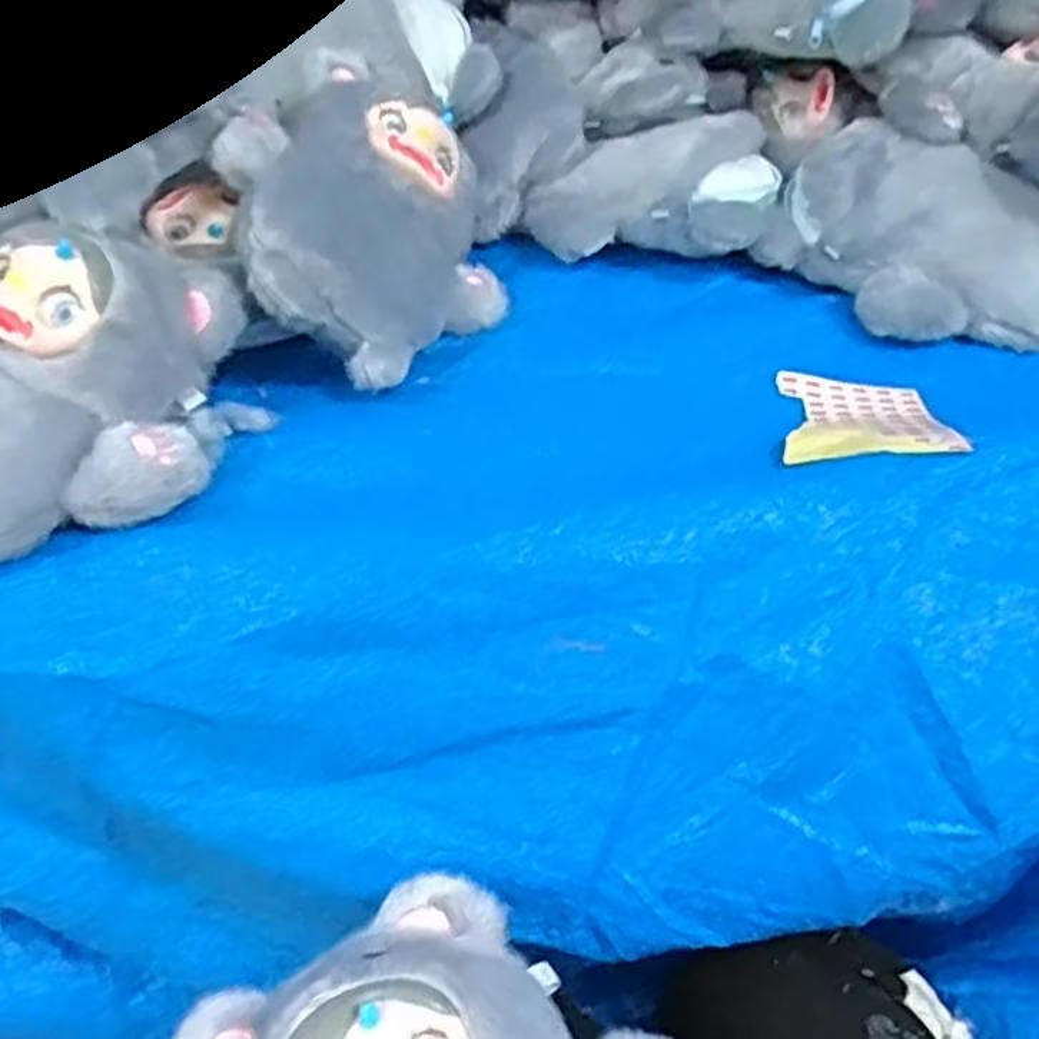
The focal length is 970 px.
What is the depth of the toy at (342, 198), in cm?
50.2
